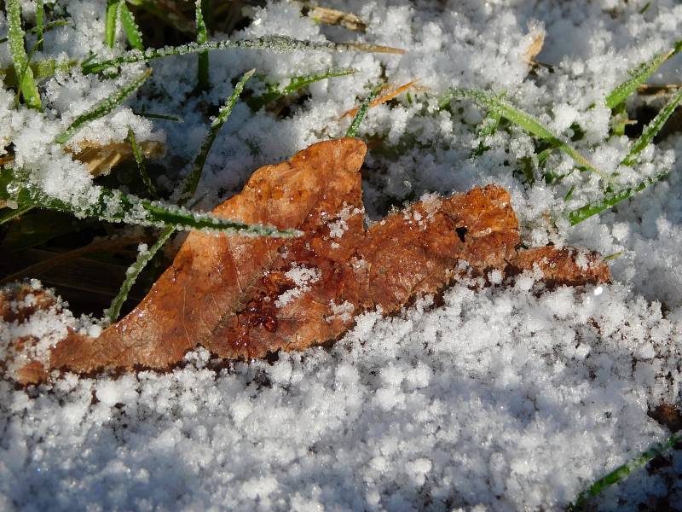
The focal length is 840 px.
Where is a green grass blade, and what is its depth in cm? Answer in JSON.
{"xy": [242, 43], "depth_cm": 13.6}
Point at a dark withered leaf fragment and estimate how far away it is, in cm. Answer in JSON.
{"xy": [314, 266], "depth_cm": 13.0}
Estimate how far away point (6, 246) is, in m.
0.138
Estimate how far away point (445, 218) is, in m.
0.133
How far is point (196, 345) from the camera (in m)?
0.127
